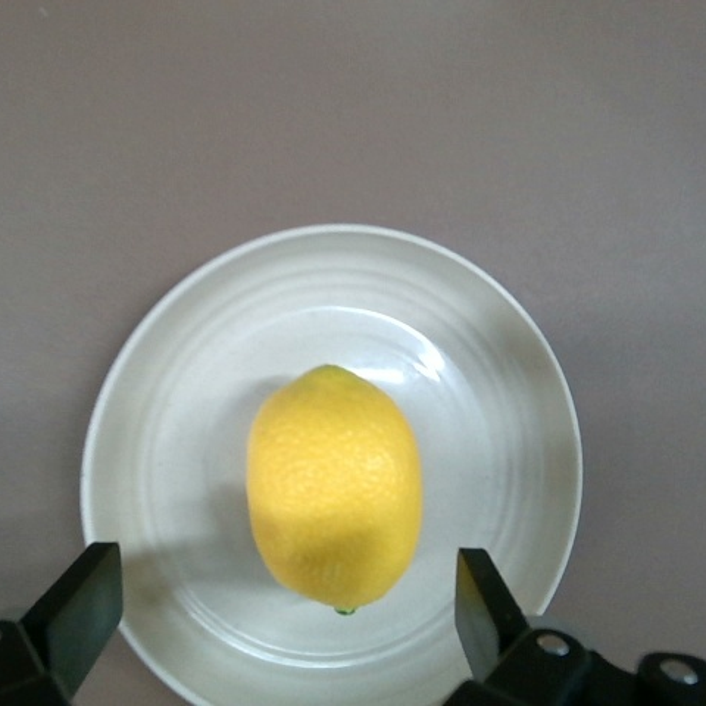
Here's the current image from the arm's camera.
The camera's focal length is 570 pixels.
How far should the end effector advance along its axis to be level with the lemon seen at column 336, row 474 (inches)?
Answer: 0.6
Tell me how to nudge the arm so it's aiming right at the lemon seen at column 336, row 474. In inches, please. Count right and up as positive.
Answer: 0.5, 1.0
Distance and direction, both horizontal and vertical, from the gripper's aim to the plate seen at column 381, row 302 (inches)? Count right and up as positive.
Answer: 1.3, 3.1
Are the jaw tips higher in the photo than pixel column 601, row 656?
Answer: yes
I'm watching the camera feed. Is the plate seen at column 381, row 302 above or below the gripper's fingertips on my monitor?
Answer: above
